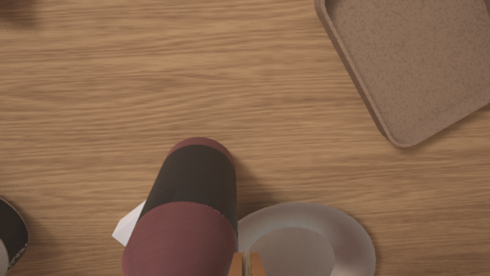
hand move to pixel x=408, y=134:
right 13 centimeters, up 2 centimeters, forward 15 centimeters
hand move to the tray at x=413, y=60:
right 12 centimeters, up 8 centimeters, forward 14 centimeters
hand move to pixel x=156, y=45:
left 6 centimeters, up 9 centimeters, forward 13 centimeters
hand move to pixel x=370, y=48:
right 9 centimeters, up 9 centimeters, forward 13 centimeters
